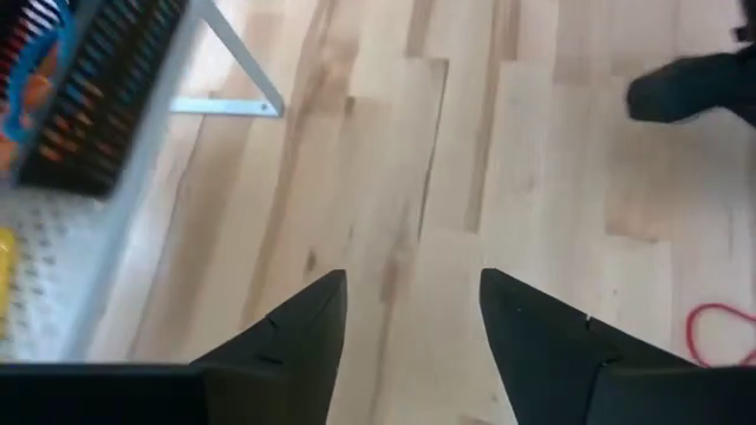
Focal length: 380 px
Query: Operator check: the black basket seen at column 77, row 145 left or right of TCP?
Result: left
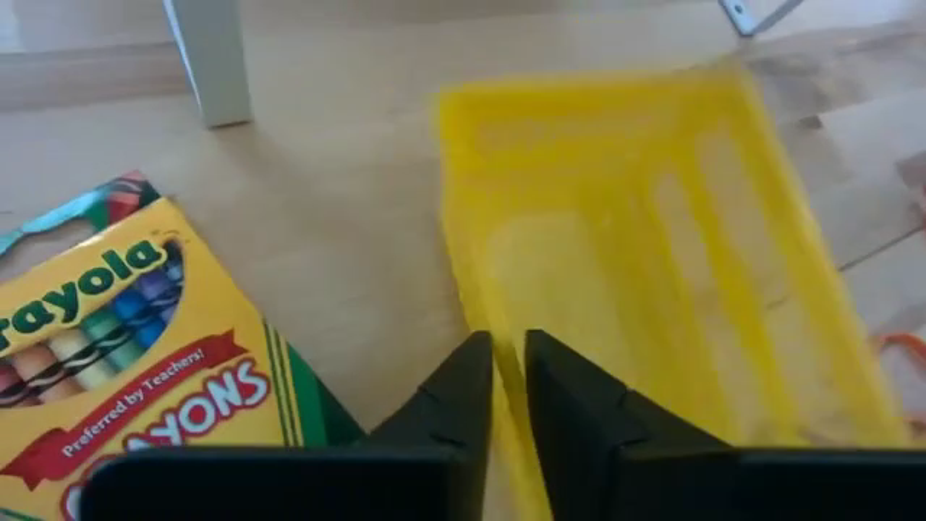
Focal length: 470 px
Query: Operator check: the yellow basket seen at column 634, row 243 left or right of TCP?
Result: right
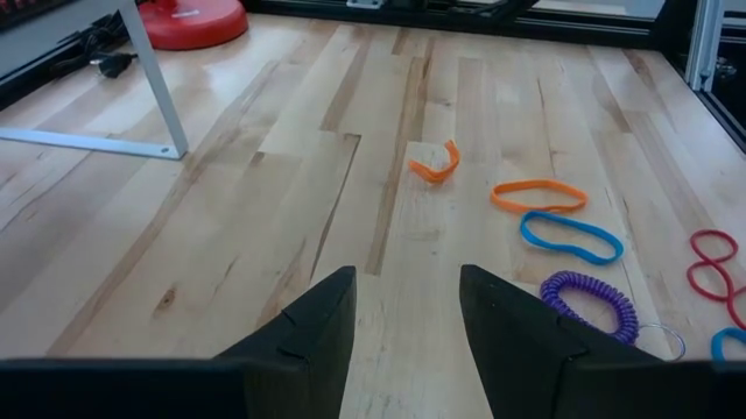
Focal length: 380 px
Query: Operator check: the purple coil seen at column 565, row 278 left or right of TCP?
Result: right
